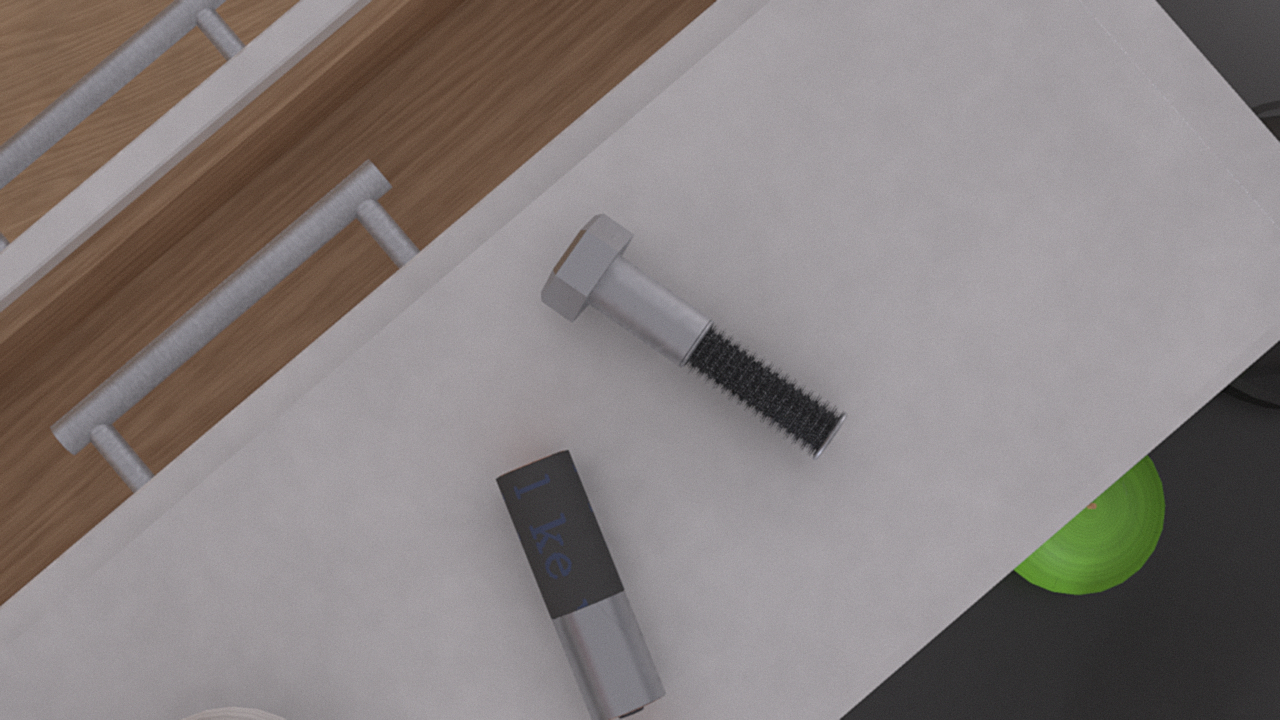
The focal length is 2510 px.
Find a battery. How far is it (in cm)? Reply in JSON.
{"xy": [581, 587], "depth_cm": 65.5}
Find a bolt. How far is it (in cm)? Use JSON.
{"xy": [679, 331], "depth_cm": 65.9}
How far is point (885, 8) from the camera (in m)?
0.685
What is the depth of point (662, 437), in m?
0.678
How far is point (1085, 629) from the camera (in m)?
1.143
